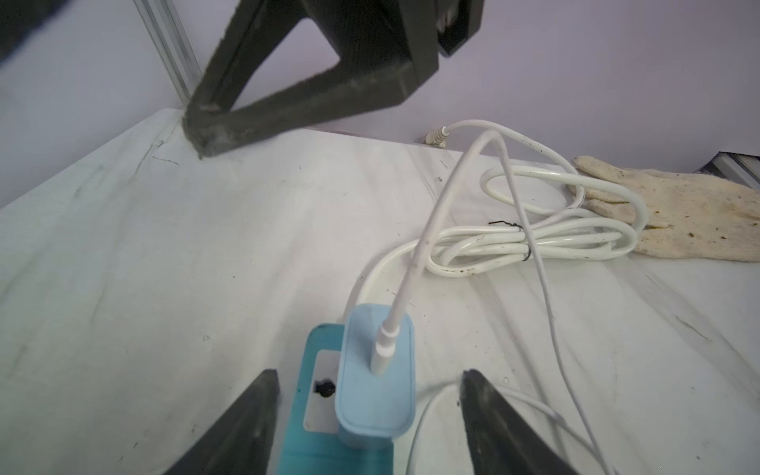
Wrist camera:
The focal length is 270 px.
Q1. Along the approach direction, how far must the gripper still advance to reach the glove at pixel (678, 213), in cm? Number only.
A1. 17.8

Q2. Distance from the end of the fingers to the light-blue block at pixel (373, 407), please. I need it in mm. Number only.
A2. 7

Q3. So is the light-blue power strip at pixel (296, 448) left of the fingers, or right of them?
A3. left

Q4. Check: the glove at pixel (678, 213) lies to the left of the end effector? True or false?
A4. false

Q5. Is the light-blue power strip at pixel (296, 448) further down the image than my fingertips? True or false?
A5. true

